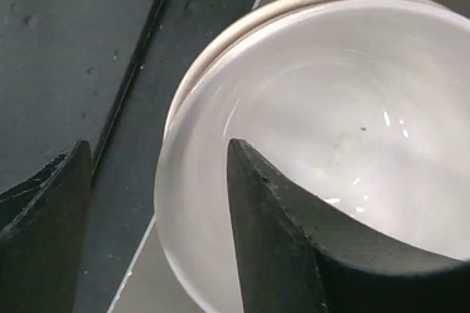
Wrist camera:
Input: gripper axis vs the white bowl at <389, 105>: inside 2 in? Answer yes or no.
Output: no
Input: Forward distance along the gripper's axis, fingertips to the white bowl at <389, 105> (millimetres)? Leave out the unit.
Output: 31
